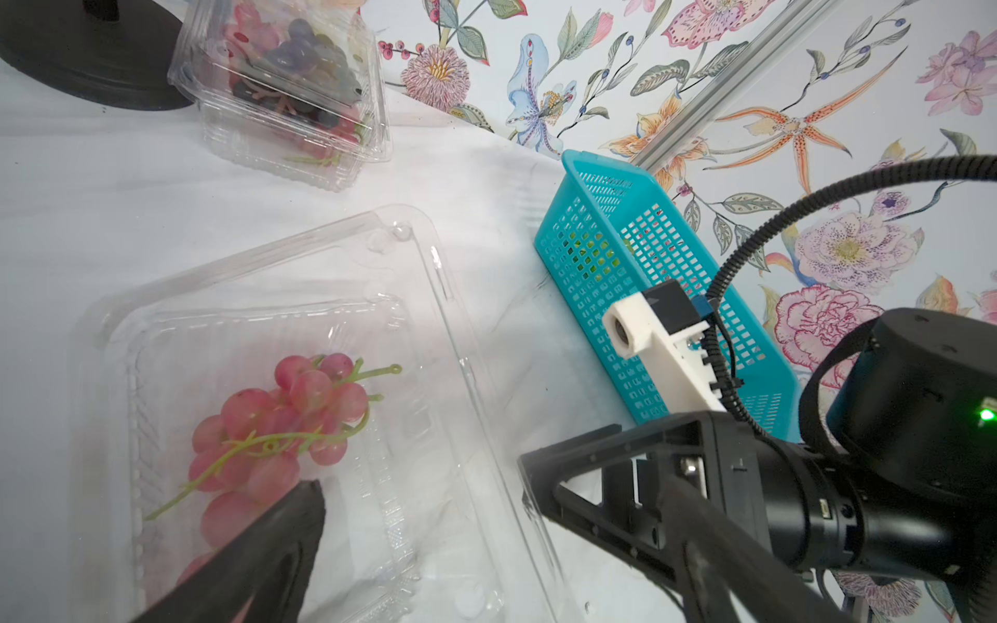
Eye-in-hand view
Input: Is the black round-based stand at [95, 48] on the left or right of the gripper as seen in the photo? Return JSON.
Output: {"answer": "left"}
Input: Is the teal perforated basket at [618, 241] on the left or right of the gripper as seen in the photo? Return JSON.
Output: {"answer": "right"}
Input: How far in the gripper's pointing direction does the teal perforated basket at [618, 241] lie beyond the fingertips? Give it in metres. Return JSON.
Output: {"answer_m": 0.256}
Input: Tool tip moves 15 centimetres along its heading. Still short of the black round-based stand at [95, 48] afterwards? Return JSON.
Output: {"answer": true}
